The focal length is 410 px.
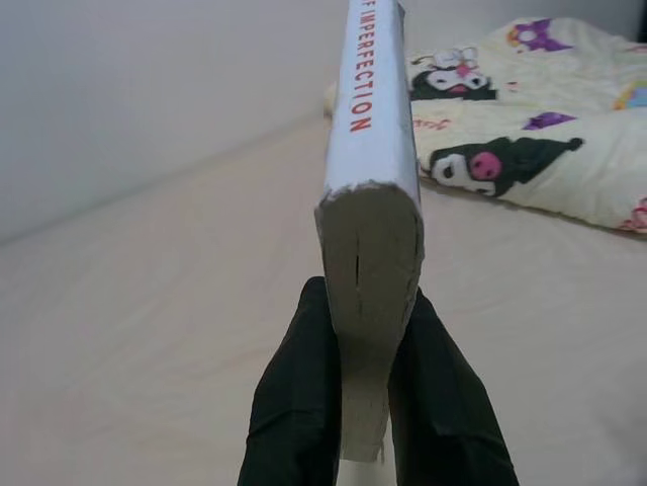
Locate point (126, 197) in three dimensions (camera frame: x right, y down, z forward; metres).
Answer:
(-0.428, -0.093, 0.889)

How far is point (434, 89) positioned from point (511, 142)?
343 mm

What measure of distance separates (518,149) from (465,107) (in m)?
0.259

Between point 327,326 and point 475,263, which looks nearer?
point 327,326

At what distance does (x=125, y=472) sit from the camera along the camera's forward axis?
0.420 m

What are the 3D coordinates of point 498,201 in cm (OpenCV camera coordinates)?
(25.5, -5.7, 60.7)

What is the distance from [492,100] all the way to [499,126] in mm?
90

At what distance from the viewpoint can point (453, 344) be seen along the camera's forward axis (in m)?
0.071

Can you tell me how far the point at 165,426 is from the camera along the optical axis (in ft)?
1.476

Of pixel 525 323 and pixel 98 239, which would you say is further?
pixel 98 239

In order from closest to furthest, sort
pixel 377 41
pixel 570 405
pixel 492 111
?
pixel 377 41, pixel 570 405, pixel 492 111

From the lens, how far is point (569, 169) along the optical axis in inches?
20.01

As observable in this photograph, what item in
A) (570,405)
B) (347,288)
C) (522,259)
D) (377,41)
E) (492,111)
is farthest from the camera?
(492,111)

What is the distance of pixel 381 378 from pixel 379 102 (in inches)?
2.14

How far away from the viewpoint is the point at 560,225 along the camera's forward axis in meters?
0.542

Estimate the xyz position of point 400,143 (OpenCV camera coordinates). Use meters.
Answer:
(0.012, -0.016, 0.068)

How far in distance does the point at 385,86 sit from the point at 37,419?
595 millimetres

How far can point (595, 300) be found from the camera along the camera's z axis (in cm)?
44.3

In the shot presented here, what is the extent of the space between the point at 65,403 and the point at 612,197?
70.7 centimetres

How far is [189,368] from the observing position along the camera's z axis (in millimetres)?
503

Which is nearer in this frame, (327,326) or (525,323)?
(327,326)

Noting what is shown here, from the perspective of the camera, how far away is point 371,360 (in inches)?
3.08

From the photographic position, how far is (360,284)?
0.218ft
